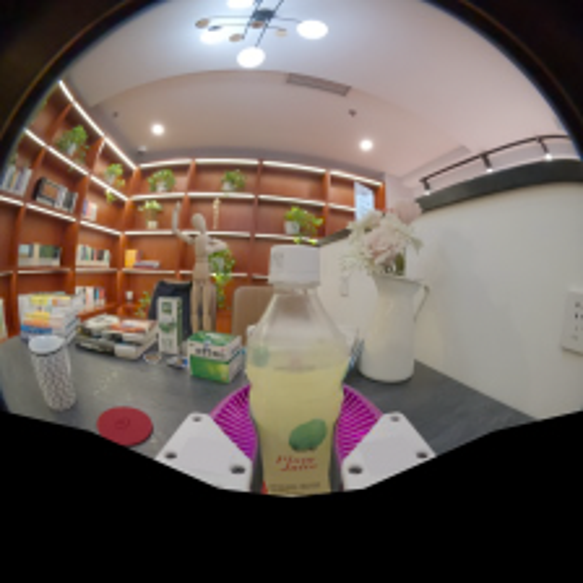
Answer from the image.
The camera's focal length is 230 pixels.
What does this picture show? A plastic bottle of pale yellow drink stands in front of a gripper at a dark grey table, with a white pitcher of flowers, boxes, books and wooden shelves behind it.
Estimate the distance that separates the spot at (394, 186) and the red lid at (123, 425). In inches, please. ~126.9 inches
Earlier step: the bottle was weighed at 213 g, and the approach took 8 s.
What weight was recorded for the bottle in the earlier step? The bottle was recorded at 213 g.
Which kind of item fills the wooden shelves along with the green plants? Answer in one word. Books
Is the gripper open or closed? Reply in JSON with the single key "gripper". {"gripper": "open"}
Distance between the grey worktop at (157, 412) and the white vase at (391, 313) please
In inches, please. I'd say 16.9 inches.
